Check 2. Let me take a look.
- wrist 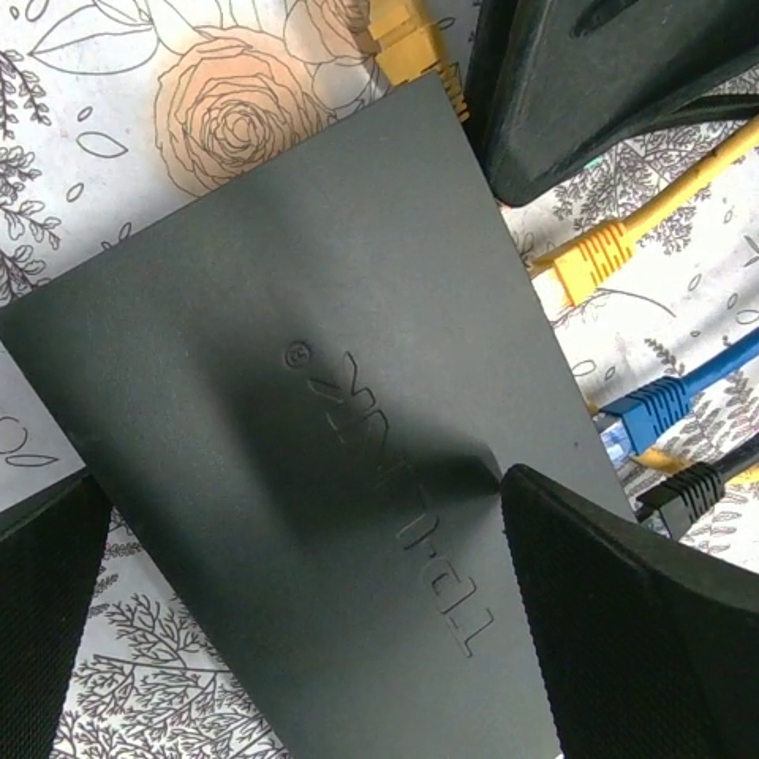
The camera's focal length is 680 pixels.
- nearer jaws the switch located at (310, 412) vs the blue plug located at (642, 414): The switch
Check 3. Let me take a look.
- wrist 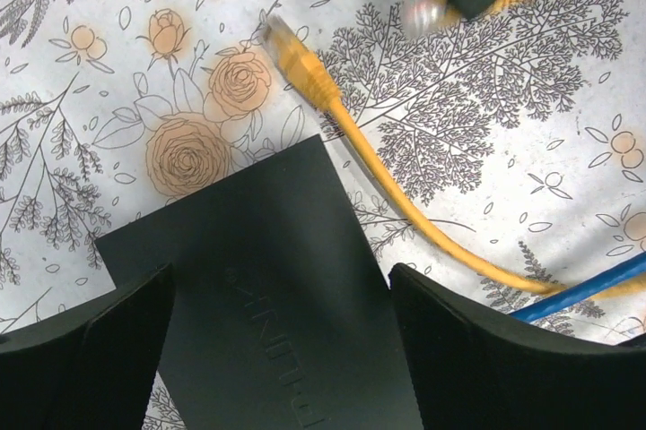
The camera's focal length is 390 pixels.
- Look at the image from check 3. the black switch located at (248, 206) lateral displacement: Left: 1.4 centimeters
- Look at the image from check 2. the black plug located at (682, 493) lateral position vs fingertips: Right: 9.9 centimeters
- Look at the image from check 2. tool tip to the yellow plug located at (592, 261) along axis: 4.6 centimeters
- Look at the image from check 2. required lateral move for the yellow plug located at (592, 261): Right
